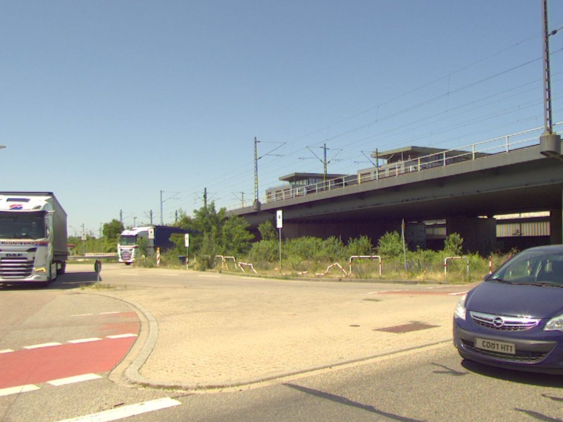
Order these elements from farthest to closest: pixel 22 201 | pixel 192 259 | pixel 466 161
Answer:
pixel 192 259 > pixel 466 161 > pixel 22 201

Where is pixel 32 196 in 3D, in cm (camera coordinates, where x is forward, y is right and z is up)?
(2349, -1122, 64)

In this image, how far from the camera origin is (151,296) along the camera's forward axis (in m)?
16.9

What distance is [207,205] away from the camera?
50840 mm

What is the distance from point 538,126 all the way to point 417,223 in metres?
51.8

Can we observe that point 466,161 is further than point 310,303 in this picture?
Yes

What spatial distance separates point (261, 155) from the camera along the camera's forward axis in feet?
224

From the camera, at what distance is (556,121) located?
29149mm

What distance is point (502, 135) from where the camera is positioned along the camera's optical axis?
32458 millimetres

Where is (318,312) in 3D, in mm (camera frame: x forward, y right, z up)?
(12398, 846, -2281)

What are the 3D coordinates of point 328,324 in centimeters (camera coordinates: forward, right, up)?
(1003, 88, -207)

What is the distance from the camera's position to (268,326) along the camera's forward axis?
33.2ft

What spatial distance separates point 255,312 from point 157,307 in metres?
3.02

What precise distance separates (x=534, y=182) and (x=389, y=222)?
45.6 m

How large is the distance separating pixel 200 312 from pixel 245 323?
93.4 inches

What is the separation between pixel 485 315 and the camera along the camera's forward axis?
6.10 m

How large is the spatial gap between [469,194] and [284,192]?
25.6m

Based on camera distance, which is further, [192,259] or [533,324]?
[192,259]

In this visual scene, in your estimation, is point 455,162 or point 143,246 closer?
point 455,162

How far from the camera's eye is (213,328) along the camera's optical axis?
967 centimetres

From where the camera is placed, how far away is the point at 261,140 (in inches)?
2683

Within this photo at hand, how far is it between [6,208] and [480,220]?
193 feet

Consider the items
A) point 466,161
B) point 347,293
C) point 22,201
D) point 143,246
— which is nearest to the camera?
point 347,293
